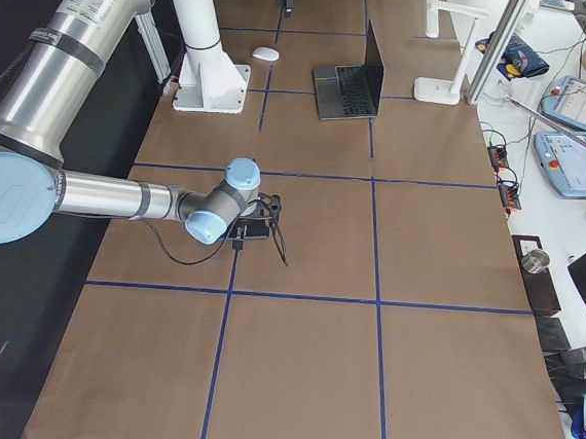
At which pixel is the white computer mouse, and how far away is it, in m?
(259, 52), 1.586 m
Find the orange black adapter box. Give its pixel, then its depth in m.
(499, 156), 1.379 m
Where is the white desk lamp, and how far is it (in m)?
(427, 89), 1.452 m
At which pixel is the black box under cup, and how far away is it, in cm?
(542, 295), 105.7 cm
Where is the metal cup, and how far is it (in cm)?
(534, 261), 108.2 cm
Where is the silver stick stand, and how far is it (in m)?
(576, 137), 1.432 m
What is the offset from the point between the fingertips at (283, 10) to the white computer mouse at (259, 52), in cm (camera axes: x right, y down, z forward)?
-10.8, 9.0, 18.6
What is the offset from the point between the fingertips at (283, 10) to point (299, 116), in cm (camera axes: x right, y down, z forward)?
6.1, 39.0, 0.3
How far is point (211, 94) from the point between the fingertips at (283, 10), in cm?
40.6
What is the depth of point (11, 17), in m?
0.793
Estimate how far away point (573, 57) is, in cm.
173.4
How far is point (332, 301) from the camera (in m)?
1.006
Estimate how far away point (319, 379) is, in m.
0.900
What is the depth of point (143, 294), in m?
1.017
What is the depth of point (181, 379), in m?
0.902
